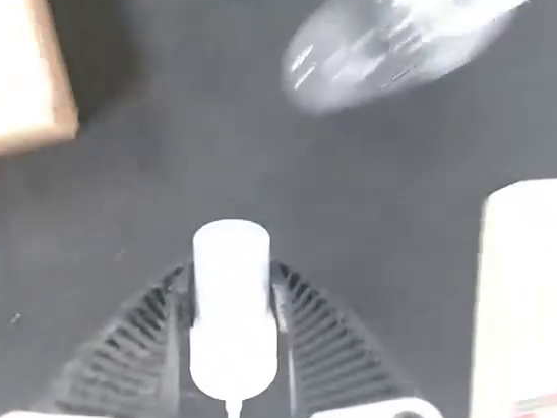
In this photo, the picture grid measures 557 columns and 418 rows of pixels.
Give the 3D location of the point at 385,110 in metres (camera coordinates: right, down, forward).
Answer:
(0.050, -0.046, 0.220)

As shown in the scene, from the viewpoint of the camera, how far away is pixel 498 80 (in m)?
0.231

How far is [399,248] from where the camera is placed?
0.229 meters

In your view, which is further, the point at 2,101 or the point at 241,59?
the point at 241,59

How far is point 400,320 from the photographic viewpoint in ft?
0.767

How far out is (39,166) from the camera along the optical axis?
0.188 metres

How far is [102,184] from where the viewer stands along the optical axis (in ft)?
0.639

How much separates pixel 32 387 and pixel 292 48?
0.188 meters

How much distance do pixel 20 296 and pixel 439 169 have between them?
0.656ft

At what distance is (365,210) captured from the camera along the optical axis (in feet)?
0.732

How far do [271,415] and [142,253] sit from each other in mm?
101

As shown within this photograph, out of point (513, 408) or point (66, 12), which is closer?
point (66, 12)

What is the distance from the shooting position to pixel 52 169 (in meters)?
0.190

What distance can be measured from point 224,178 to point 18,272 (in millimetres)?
95

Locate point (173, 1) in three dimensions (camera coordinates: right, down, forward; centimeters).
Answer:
(-4.4, -8.7, 19.3)

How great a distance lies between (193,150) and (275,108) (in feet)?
0.136

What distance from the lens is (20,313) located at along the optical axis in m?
0.193

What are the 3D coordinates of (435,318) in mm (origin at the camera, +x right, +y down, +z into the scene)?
(80, 56, 238)

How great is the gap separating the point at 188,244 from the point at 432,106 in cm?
13.3

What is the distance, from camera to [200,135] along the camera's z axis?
0.202 meters

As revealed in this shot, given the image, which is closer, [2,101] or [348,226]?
[2,101]
